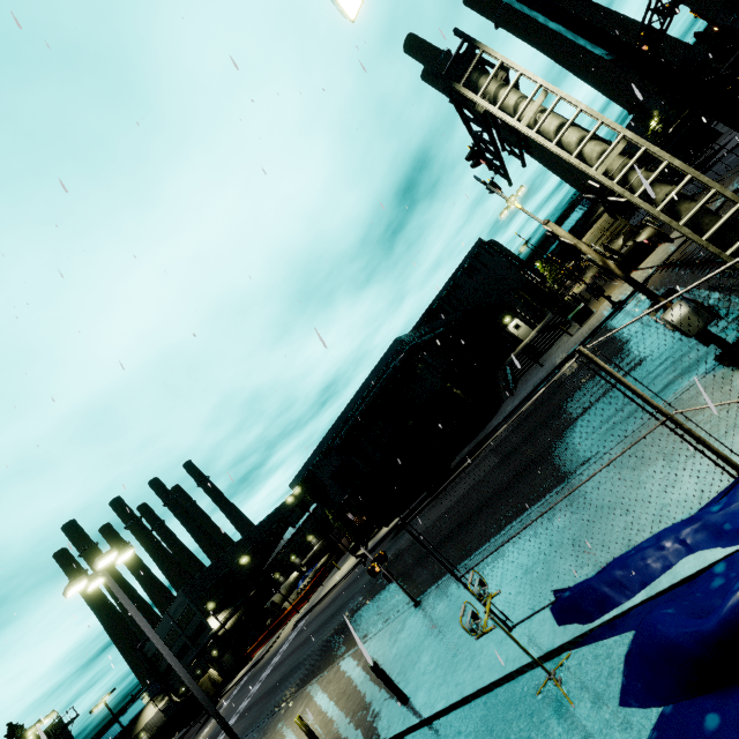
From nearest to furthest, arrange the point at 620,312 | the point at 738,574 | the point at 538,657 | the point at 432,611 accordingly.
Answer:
the point at 738,574, the point at 538,657, the point at 432,611, the point at 620,312

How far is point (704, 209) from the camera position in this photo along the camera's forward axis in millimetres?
6949

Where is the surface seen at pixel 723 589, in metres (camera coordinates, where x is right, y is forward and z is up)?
(4.49, 4.69, -2.79)

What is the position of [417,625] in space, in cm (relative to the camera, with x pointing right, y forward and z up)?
(157, 1211, -838)

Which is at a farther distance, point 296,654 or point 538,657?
point 296,654

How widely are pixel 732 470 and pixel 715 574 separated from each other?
1891 mm

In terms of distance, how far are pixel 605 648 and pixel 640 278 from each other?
2323cm

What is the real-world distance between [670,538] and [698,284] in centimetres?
420

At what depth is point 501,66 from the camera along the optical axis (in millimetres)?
7906

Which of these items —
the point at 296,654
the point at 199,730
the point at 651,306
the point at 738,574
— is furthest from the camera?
the point at 199,730

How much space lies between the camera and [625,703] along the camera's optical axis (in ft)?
15.8

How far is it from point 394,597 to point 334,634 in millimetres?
7908

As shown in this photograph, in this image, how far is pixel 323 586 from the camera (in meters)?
44.6

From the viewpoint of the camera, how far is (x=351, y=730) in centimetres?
1053

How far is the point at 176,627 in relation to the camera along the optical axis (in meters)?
60.9

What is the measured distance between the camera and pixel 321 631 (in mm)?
26703

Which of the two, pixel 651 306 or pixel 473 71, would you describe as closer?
pixel 473 71

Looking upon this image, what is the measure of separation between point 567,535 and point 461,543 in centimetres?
753

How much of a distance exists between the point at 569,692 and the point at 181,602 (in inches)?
2766

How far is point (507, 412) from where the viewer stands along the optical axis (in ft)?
88.0

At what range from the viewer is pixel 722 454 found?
5.57 metres

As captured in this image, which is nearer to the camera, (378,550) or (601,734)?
(601,734)

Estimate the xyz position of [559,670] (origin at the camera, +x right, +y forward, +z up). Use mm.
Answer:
(3163, 6152, -5008)
